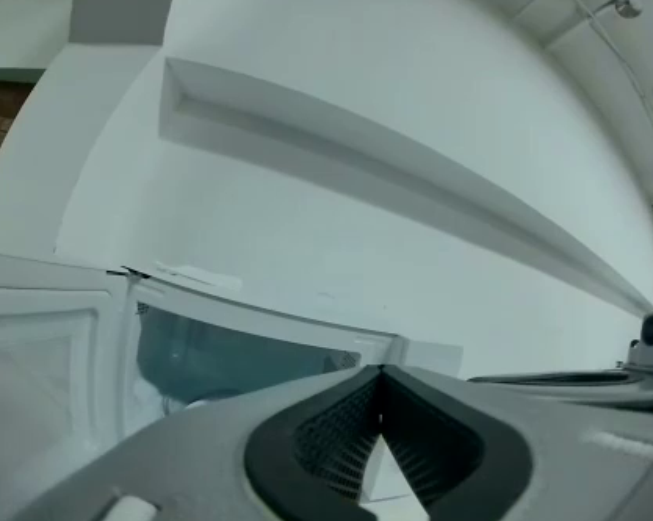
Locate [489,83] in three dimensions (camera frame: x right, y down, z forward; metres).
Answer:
(0.620, -0.736, 0.663)

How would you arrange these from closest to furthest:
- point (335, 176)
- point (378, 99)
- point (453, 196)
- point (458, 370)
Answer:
point (458, 370) → point (378, 99) → point (335, 176) → point (453, 196)

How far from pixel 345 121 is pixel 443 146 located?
287 mm

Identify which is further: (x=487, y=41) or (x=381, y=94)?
(x=487, y=41)

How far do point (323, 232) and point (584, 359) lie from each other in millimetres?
1727

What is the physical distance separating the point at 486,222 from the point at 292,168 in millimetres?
731

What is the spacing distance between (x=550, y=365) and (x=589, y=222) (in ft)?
2.59

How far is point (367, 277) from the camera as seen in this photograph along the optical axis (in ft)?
2.17

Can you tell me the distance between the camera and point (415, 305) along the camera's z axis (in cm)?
68.0

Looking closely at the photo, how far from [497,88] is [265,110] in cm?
91.4

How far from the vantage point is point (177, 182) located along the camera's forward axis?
1.962 ft

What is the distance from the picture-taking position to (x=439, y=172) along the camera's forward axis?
2.148ft

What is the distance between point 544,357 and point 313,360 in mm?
1092

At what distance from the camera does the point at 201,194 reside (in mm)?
607

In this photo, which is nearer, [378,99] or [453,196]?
[378,99]

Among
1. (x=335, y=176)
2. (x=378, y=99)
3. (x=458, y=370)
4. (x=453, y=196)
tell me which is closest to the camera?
(x=458, y=370)

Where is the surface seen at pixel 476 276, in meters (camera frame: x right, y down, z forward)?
(0.535, 0.062, 0.734)

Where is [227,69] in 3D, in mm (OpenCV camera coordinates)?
(-264, -452, 481)

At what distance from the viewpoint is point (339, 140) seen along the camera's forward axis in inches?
26.22

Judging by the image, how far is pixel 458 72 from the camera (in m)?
0.63

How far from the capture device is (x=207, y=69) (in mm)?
490

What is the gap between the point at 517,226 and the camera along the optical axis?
79.0 cm
